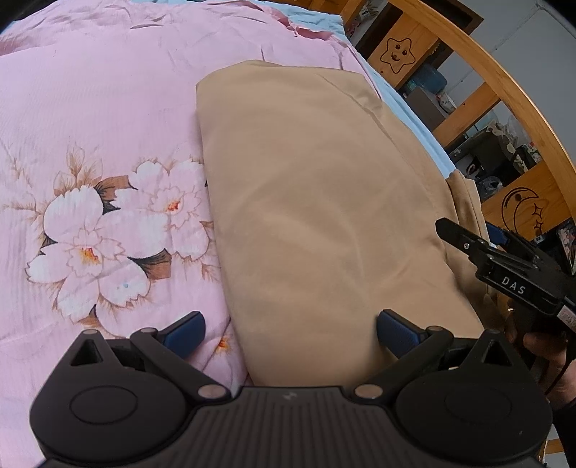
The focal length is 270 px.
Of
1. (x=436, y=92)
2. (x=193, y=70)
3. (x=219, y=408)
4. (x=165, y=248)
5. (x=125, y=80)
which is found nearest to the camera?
(x=219, y=408)

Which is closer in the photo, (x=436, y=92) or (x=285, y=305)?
(x=285, y=305)

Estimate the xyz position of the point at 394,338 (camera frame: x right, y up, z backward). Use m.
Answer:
(0.049, -0.043, -0.116)

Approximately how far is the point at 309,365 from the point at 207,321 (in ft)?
0.232

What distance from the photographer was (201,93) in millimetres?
183

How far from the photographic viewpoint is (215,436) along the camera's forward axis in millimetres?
43

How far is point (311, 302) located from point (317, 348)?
0.022m

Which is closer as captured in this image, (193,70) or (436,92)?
(193,70)

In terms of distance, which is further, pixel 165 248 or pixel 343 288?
pixel 165 248

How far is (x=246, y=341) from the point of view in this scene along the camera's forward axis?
13.1cm

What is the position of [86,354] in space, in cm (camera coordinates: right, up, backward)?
(-7.3, -3.8, -6.9)

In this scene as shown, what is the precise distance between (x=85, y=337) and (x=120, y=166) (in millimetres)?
148

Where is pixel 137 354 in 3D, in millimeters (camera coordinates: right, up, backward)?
(-55, -38, -78)

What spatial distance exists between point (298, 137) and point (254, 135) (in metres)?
0.027

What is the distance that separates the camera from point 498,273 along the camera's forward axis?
15.6 cm

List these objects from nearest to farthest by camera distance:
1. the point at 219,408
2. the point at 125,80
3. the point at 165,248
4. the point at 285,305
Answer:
the point at 219,408
the point at 285,305
the point at 165,248
the point at 125,80

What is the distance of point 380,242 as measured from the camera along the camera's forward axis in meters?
0.167

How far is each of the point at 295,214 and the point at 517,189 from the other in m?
0.492

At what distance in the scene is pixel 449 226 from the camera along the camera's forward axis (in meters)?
0.204

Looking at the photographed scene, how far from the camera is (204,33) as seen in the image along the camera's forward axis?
0.302m

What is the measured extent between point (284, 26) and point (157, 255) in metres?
0.528

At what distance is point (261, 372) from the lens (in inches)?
5.01

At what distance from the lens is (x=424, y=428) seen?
0.138 feet
